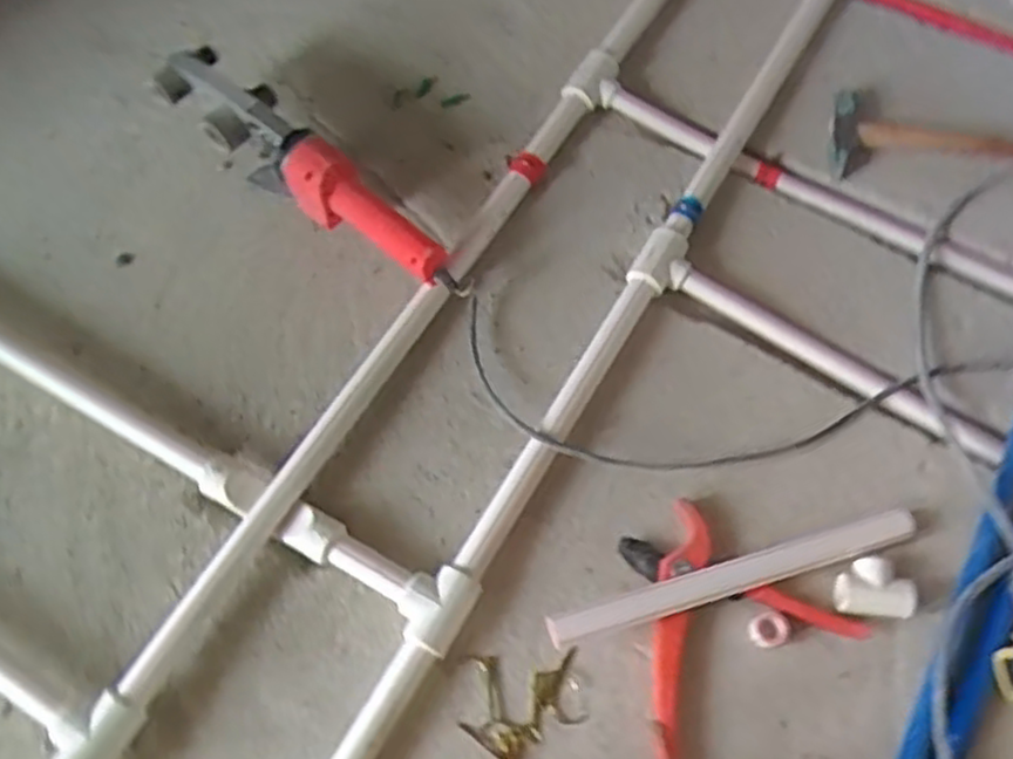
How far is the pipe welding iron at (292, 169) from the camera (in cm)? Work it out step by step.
Edge pixels: (166, 61), (444, 280)
Real span parallel to the image plane ≈ 33.7 cm
Span in the image = √((444 − 166)² + (280 − 61)²) = 354 px
Focal length ≈ 880 px
Distance = focal length × real span ÷ span in the image = 880 × 33.7 ÷ 354 = 83.8 cm
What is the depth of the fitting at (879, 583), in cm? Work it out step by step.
Edge pixels: (832, 591), (917, 591)
Real span parallel to the image plane ≈ 6.9 cm
Span in the image = 917 − 832 = 85 px
Distance = focal length × real span ÷ span in the image = 880 × 6.9 ÷ 85 = 71.4 cm
